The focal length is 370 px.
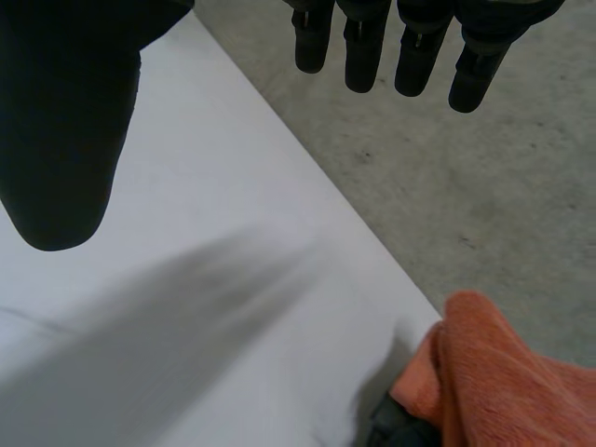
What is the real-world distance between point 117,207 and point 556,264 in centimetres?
57.3

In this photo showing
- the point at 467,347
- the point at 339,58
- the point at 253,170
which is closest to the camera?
the point at 467,347

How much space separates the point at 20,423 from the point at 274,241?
0.864 feet

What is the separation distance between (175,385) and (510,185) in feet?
1.682

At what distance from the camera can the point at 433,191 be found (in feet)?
1.890

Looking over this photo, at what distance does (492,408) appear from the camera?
0.208 m

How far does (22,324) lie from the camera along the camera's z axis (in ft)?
0.639

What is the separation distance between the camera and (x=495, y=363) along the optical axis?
0.784 feet

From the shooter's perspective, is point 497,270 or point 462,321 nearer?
point 462,321

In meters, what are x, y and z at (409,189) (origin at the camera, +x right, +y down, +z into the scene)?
(0.185, -0.050, 0.592)

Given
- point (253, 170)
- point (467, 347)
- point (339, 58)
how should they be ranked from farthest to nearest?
point (339, 58) → point (253, 170) → point (467, 347)

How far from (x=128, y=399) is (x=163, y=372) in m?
0.027

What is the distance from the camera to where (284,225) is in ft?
1.431

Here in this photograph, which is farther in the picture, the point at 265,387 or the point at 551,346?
the point at 551,346

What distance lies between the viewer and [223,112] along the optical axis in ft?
1.704

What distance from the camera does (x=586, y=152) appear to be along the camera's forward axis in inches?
18.96

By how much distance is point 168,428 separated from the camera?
0.693 ft

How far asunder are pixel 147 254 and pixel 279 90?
0.469m

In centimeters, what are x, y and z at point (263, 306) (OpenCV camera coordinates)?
(-2.8, 7.7, 32.6)

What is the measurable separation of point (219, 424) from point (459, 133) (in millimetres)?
499

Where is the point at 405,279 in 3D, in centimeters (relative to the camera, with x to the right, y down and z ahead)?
(18.2, 9.8, 60.2)

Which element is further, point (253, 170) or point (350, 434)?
point (253, 170)

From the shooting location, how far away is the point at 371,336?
1.367 feet
